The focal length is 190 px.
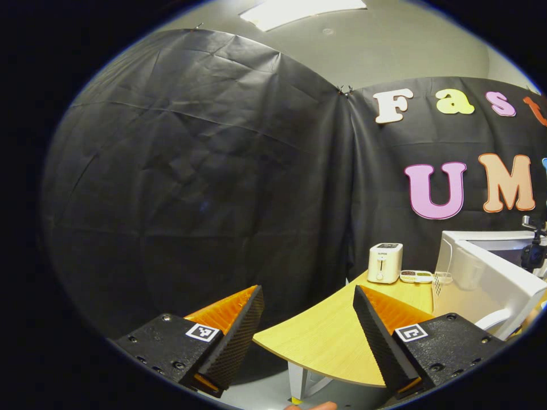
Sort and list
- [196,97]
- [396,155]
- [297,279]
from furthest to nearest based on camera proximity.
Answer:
[396,155] > [297,279] > [196,97]

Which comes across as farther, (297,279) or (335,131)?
(335,131)

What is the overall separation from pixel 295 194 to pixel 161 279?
0.527 meters

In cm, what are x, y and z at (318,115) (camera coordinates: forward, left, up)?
(79.6, -20.4, 51.3)

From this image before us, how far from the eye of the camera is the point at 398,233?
728 mm

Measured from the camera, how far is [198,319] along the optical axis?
8.0 centimetres

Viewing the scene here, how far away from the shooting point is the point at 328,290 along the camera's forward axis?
763mm

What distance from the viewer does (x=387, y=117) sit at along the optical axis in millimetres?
813

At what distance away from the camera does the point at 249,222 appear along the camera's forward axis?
0.521m

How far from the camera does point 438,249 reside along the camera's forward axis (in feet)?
1.803

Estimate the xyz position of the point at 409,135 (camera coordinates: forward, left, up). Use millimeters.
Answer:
(694, -695, 435)

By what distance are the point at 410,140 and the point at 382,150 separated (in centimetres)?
18.0

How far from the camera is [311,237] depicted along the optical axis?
67.5cm

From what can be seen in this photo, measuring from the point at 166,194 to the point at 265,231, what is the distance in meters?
0.311

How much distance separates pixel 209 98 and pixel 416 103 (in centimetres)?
107.1

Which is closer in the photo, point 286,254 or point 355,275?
point 286,254

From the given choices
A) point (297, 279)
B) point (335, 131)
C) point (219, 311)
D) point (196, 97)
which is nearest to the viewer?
point (219, 311)

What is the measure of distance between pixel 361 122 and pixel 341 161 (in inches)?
16.04

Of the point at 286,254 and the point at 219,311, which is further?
the point at 286,254

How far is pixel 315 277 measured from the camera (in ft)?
2.265

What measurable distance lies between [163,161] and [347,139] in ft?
3.140

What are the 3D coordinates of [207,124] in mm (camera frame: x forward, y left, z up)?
(451, 198, 257)

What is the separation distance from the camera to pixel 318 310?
398 mm
